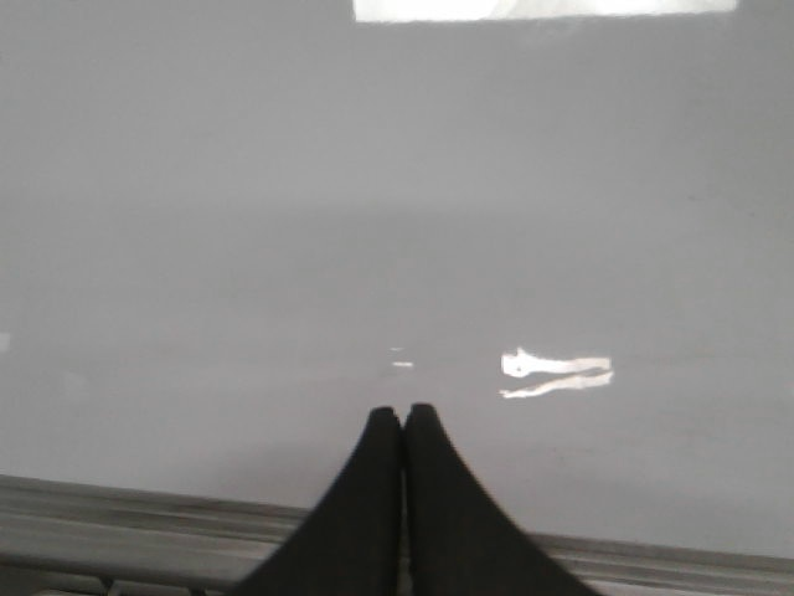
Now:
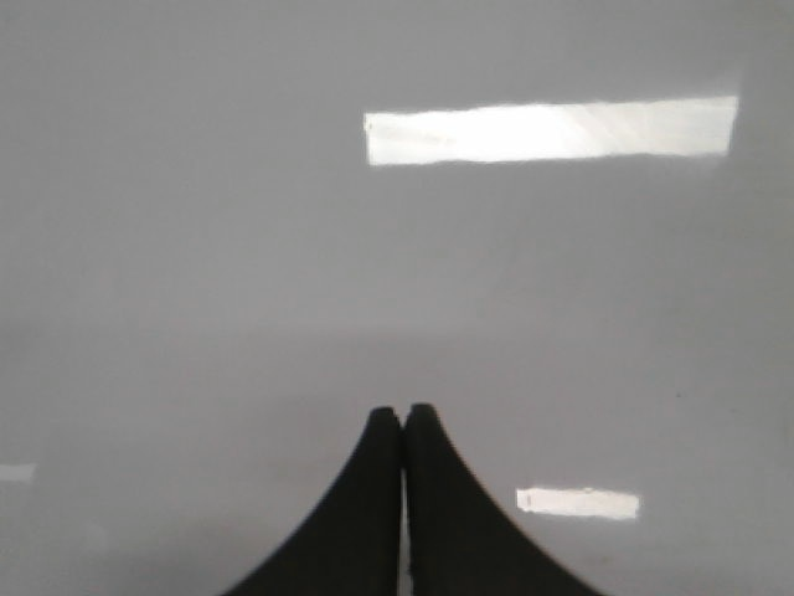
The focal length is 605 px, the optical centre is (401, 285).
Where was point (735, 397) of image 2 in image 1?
[760, 202]
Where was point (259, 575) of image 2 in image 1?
on the gripper
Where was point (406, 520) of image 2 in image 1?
on the gripper
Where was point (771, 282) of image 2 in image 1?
out of view
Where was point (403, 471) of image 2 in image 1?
on the gripper
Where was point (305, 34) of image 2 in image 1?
out of view
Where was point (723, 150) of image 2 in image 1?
out of view
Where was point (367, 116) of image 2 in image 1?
out of view
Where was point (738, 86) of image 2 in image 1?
out of view
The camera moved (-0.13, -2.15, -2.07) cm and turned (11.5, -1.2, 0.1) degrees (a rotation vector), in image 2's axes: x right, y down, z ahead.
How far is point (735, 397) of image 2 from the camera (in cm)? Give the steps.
Same point in image 1: (760, 202)
Lens distortion: small
With the camera's turn undone = (760, 202) rotated by (-11.5, 1.2, -0.1) degrees = (775, 323)
Disparity in y = 323 - 397 = -74 px
Pixels from centre = 323 - 285 = 38 px
Depth = (focal length * move down - pixels from centre * move ahead) / disparity = (605 * (-2.15) - 38 * (-2.07)) / (-74) = (-1300.75 - (-78.66)) / (-74) = -1222.09 / (-74) = 16.5 cm
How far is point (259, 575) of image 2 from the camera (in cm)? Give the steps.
Same point in image 1: it moves with the camera, so can't triangulate
Depth by eye ~ 6.6 cm
